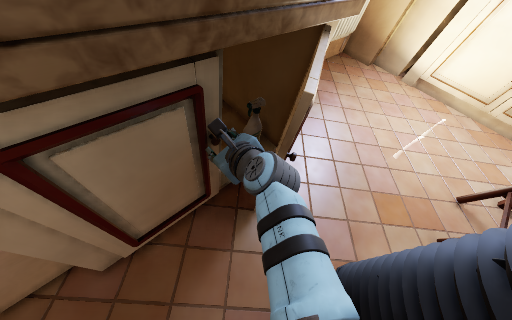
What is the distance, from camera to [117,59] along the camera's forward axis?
0.698 feet

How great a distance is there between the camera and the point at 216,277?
2.111 ft

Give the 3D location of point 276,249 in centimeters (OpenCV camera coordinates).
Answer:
(1.8, 8.0, 16.9)

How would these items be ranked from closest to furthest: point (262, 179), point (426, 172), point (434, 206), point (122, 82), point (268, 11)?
point (262, 179)
point (122, 82)
point (268, 11)
point (434, 206)
point (426, 172)

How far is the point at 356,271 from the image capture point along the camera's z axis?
404mm

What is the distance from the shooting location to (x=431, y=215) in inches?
36.69

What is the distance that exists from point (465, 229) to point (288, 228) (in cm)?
126.5

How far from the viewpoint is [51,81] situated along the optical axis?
0.615 ft

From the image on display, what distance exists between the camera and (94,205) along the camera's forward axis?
381mm

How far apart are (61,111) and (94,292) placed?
0.625 m

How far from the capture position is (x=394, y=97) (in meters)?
1.553

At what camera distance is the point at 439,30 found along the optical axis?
5.447ft

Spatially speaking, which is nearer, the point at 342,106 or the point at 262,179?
the point at 262,179

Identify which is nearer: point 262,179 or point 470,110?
point 262,179

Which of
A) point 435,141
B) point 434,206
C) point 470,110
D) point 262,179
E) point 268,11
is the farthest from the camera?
point 470,110

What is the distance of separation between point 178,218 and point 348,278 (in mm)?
555

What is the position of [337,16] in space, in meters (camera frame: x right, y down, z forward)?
(0.199, -0.351, 0.461)

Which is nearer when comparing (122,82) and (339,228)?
(122,82)

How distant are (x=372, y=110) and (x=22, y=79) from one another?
1.648m

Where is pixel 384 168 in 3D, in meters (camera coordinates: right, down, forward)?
(0.728, 0.048, 1.069)

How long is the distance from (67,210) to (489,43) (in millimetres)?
2340

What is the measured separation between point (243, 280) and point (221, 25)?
718 mm

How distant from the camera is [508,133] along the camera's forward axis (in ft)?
4.742
